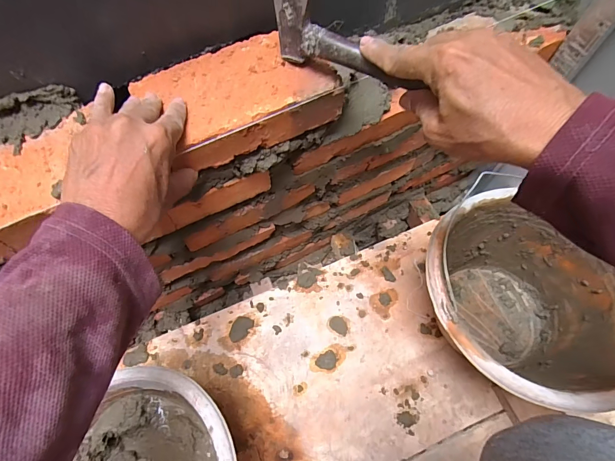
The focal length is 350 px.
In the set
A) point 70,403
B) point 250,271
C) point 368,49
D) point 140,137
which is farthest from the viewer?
point 250,271

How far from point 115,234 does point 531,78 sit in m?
0.275

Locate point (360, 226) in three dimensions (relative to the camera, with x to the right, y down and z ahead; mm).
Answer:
(98, -7, 677)

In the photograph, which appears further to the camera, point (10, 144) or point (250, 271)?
point (250, 271)

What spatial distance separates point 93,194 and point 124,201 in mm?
20

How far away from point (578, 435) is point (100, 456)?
0.477m

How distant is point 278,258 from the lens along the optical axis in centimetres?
62.1

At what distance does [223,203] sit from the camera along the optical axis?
1.325 feet

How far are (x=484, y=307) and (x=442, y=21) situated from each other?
427mm

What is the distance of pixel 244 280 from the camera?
62.8 centimetres

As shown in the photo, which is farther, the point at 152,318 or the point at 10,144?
the point at 152,318

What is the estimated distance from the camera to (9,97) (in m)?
0.300

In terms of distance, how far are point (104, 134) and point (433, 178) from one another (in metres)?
0.577

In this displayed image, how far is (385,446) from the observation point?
50.1 cm

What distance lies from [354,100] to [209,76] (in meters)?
0.163

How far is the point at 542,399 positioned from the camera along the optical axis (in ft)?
1.235

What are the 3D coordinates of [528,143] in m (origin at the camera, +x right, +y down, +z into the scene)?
(0.128, -0.051, 0.215)

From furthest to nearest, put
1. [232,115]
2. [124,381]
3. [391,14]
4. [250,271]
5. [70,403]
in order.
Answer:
[250,271], [391,14], [124,381], [232,115], [70,403]

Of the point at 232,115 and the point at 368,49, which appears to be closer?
the point at 368,49

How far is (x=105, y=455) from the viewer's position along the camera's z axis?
1.353 ft

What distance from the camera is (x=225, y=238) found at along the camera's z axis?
0.478 metres

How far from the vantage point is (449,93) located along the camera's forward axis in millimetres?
234

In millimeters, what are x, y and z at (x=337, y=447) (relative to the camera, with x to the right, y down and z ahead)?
(41, 308, 500)
